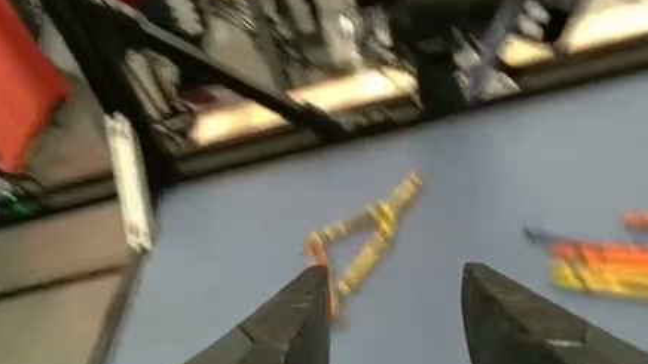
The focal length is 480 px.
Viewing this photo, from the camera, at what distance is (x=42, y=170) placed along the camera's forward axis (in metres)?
2.963

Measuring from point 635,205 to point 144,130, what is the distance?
51.8cm

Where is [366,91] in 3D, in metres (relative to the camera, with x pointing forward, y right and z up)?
(0.695, 0.061, 0.127)

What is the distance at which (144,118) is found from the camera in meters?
0.584

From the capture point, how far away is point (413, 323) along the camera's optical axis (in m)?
0.362

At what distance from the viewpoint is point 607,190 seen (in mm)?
422

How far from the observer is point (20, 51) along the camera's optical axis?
10.569 feet

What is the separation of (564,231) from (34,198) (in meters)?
0.646

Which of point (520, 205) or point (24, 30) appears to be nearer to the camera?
point (520, 205)

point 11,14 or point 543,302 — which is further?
point 11,14

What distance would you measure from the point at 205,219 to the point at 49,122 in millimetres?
3285

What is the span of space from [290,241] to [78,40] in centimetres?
30.7

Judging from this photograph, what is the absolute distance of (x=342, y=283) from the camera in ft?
1.368

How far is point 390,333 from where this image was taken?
1.182ft

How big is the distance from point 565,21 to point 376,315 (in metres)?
0.243

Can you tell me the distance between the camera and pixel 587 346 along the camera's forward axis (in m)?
0.065

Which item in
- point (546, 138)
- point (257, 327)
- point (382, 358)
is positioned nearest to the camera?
point (257, 327)

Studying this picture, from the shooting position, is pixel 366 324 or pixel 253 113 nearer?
pixel 366 324

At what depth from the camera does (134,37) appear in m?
0.536

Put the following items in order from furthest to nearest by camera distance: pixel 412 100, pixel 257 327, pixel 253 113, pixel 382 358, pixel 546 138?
1. pixel 253 113
2. pixel 412 100
3. pixel 546 138
4. pixel 382 358
5. pixel 257 327

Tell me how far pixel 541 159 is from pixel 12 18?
3.687m

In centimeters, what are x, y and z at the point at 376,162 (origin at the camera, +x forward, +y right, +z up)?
(55.8, 6.1, 2.2)

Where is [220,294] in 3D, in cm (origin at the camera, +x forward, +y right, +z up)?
(44.8, -9.5, -10.5)
